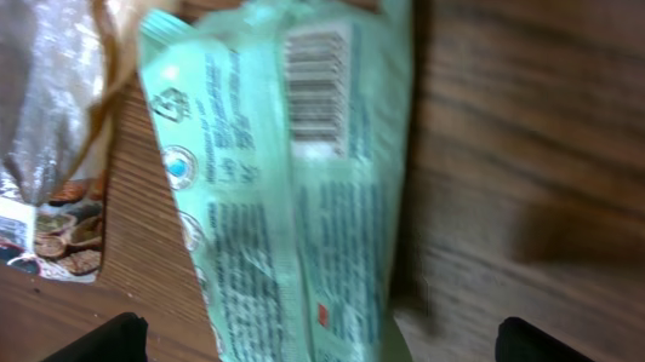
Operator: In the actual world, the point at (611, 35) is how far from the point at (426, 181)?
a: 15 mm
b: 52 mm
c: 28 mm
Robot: b
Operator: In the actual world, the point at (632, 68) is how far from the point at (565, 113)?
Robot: 15 mm.
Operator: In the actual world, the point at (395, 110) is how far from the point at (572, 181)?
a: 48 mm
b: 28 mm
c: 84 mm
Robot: a
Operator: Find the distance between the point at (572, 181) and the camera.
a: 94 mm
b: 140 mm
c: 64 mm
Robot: a
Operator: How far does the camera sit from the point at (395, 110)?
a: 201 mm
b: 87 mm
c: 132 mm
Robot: b
